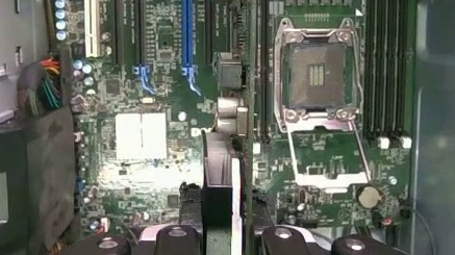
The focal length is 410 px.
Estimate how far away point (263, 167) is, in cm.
37.6
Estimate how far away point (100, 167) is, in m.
0.371
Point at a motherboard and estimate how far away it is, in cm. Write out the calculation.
Pixel: (319, 37)
Edge pixels: (73, 65), (412, 56)
Span in pixels = √((412 − 73)² + (65 − 56)²) = 339 px
True span ≈ 30.3 cm
Distance = focal length × true span ÷ span in pixels = 410 × 30.3 ÷ 339 = 36.6 cm
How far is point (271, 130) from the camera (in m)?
0.372
